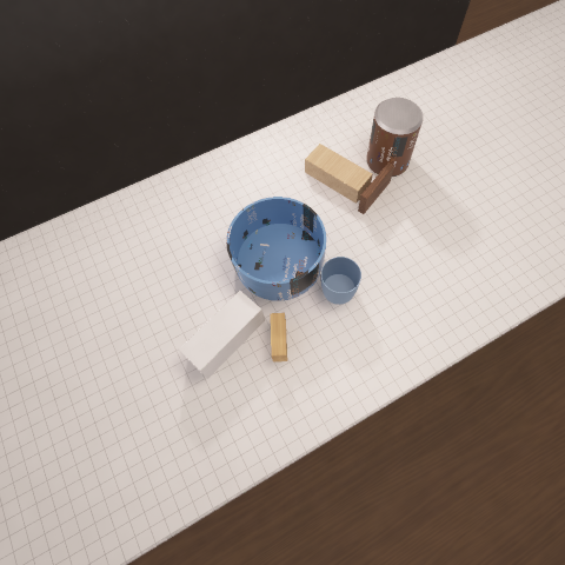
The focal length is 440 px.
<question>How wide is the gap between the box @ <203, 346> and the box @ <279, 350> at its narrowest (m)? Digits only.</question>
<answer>0.010</answer>
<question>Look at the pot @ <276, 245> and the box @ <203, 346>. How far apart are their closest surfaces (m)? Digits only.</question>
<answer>0.016</answer>
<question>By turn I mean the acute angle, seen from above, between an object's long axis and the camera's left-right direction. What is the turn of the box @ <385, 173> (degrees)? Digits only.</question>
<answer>52</answer>
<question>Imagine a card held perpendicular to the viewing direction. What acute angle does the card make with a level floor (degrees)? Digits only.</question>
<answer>24</answer>
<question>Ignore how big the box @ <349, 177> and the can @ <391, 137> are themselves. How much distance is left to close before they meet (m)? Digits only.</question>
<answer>0.026</answer>
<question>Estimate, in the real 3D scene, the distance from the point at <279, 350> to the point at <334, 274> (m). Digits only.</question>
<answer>0.152</answer>
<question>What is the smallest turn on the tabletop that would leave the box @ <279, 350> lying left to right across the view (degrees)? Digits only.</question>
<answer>88</answer>
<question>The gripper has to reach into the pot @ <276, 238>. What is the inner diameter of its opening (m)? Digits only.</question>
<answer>0.134</answer>
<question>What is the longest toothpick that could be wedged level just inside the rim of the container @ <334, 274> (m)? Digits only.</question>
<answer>0.055</answer>
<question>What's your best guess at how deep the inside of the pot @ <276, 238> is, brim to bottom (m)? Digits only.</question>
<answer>0.064</answer>
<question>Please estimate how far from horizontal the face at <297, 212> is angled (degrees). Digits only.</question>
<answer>88</answer>
